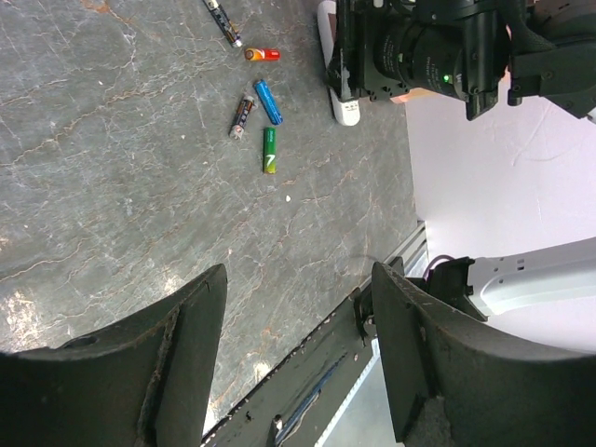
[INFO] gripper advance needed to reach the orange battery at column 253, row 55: 23.9cm
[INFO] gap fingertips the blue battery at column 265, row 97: 23.2cm
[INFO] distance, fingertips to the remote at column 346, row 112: 35.3cm
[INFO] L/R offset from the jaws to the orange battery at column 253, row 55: left 4.0cm
